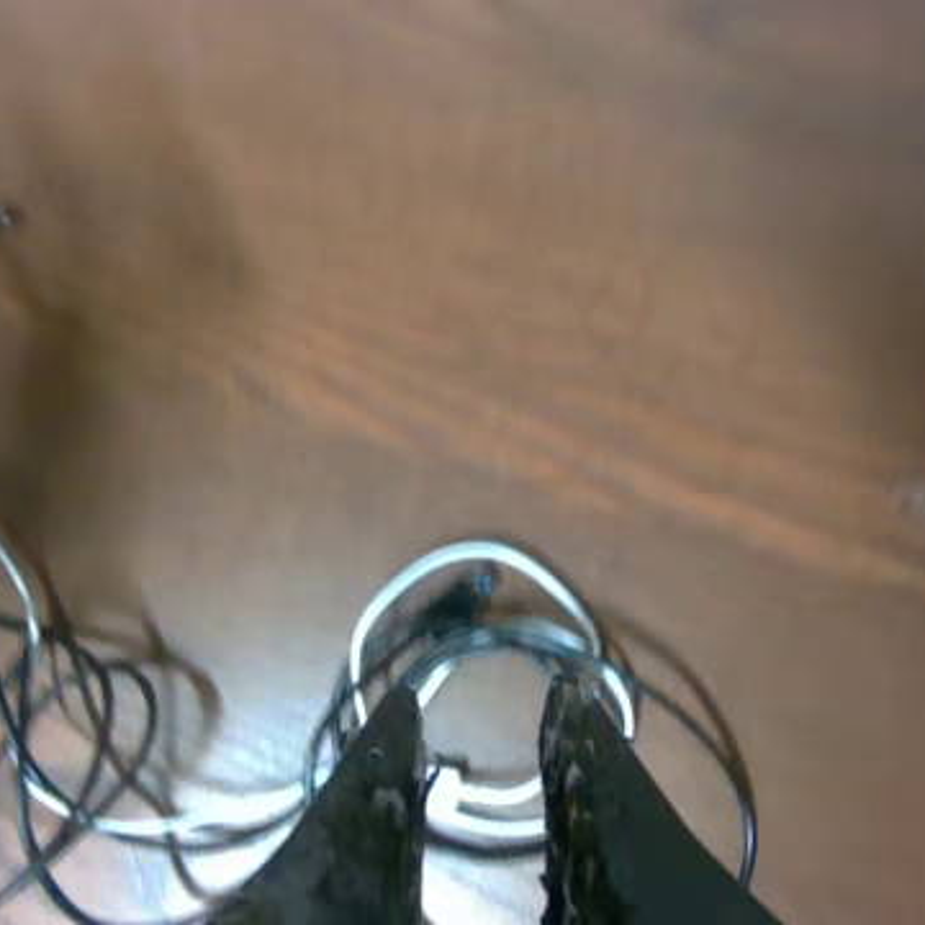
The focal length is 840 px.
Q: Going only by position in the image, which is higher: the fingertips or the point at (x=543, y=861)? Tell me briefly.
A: The fingertips are higher in the image.
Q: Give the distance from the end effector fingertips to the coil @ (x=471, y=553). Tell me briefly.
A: About 0.287 metres straight-line.
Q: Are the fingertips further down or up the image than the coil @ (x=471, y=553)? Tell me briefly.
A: In the image, the fingertips appear further down.
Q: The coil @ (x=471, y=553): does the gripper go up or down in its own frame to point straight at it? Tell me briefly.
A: It's down.
